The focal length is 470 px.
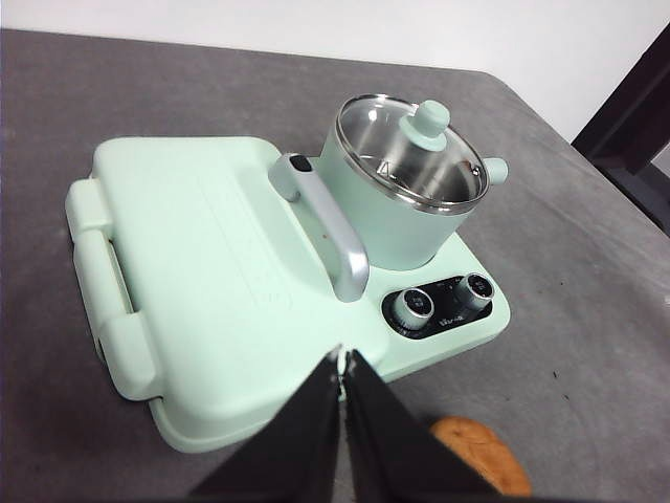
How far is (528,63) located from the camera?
44.82 inches

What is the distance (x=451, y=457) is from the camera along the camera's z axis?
76mm

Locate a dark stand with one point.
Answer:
[627,126]

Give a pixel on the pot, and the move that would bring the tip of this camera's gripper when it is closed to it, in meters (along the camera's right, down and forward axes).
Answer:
(410, 153), offset (0.062, -0.120, 0.315)

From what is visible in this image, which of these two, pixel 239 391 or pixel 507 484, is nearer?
pixel 239 391

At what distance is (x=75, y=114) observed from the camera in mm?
523

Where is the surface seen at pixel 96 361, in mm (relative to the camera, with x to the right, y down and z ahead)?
(-185, 82, 359)

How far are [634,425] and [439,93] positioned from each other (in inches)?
25.51

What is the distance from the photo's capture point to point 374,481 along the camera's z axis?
8.1 cm

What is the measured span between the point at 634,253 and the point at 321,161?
1.999 ft

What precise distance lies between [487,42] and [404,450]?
1.095 m

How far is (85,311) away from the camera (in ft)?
1.249

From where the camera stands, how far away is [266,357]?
1.025 feet

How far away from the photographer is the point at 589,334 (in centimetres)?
60.0

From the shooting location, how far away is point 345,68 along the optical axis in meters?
0.842

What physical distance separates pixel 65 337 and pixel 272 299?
6.41 inches

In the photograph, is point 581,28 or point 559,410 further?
point 581,28

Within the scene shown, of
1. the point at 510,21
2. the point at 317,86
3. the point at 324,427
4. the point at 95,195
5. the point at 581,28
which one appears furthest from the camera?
the point at 581,28

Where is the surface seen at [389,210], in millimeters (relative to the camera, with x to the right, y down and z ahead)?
(40, -36, 403)
